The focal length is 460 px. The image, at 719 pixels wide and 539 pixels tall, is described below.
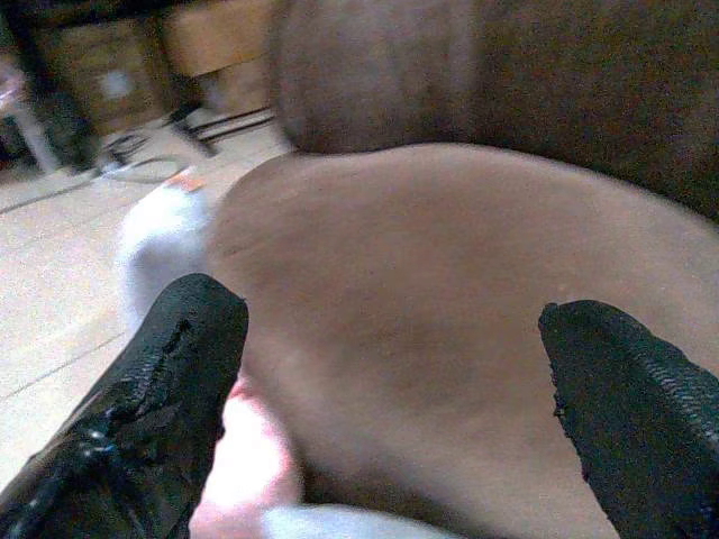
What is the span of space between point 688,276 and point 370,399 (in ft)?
1.07

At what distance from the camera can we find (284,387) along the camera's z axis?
1.266 feet

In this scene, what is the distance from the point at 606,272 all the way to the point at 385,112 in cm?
41.9

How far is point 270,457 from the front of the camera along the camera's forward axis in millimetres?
360

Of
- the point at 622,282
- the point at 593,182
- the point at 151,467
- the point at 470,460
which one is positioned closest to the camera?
the point at 151,467

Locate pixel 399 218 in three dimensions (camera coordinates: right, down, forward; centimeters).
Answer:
(4.6, -5.0, 48.4)

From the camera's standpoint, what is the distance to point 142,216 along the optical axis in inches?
23.16

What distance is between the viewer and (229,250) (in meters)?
0.51

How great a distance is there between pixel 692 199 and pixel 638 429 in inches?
23.23

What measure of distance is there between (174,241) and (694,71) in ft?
2.10

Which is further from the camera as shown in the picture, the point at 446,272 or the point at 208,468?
the point at 446,272

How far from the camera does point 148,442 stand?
60 mm

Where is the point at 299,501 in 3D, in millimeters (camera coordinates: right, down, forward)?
(-47, 196, 375)

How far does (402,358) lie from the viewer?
1.169 ft

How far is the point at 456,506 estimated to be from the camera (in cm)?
30.1

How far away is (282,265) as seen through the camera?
458 mm

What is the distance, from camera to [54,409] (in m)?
0.82

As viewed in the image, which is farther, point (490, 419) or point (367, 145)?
point (367, 145)

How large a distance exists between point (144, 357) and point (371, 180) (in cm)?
52.8

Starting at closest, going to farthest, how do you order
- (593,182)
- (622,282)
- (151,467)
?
(151,467) → (622,282) → (593,182)

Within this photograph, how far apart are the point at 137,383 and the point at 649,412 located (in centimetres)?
7.4

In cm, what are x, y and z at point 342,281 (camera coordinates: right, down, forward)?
(-1.3, 1.5, 42.3)

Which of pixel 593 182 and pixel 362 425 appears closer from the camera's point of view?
pixel 362 425
